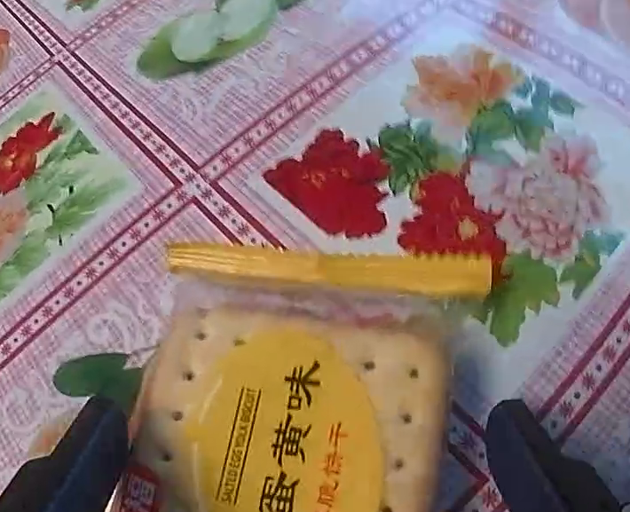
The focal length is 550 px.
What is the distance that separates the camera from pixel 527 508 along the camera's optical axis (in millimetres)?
85

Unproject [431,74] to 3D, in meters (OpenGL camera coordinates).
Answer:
(0.038, 0.059, -0.168)

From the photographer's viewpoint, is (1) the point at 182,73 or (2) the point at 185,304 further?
(1) the point at 182,73

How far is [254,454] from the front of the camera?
0.101 m

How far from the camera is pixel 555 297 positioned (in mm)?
126

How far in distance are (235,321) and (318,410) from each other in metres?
0.027

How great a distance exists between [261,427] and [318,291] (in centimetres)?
3.3

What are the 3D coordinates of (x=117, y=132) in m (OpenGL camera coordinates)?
(-0.070, 0.044, -0.181)

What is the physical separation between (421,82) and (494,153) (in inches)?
1.40

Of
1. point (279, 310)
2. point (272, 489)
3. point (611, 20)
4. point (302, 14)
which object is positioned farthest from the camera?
point (302, 14)

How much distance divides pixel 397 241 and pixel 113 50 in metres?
0.152

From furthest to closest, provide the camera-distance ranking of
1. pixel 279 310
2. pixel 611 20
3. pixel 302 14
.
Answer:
pixel 302 14, pixel 611 20, pixel 279 310

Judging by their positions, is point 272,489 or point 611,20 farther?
point 611,20

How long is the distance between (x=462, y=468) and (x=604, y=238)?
7.1 cm

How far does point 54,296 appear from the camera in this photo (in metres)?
0.152

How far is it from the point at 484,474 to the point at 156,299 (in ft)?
0.312

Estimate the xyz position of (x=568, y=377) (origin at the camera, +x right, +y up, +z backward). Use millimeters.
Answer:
(59, -28, -117)

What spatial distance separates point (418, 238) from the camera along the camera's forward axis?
5.56 inches

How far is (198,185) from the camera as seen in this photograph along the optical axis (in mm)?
162

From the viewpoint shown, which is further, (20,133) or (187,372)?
(20,133)

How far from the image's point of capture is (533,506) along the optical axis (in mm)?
83

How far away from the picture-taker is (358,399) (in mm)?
105

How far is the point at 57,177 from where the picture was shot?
17.6 cm
